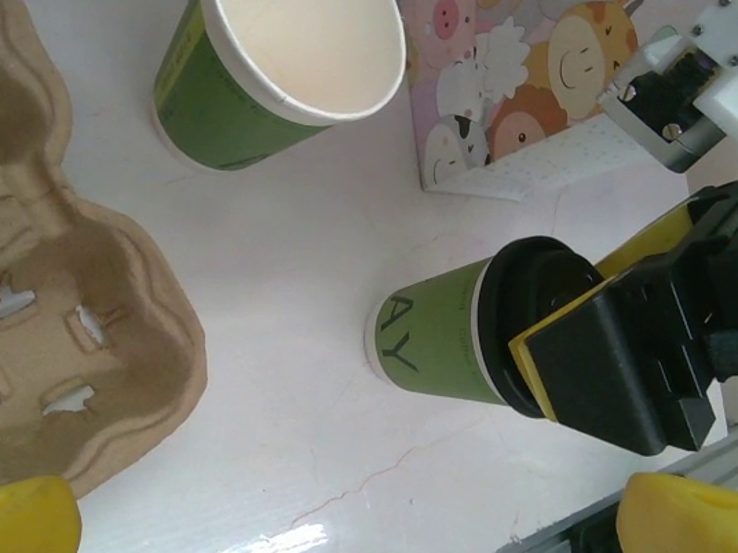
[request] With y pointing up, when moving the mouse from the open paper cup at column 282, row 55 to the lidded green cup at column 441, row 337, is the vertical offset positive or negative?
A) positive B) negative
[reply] B
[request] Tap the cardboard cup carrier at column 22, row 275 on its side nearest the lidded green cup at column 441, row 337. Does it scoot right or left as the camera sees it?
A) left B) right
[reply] A
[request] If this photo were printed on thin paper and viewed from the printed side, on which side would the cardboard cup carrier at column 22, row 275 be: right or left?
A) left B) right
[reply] A
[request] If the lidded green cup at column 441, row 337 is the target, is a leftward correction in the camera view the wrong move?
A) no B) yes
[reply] B
